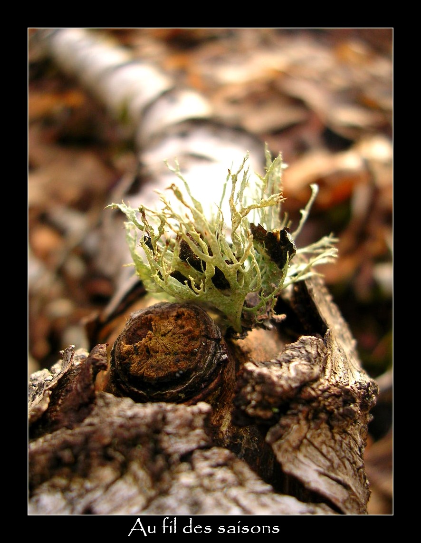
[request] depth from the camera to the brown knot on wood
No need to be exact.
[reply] 10 cm
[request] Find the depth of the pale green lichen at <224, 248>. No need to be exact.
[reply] 10 cm
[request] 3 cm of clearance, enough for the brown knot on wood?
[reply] Yes
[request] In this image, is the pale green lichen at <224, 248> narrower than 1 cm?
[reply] No
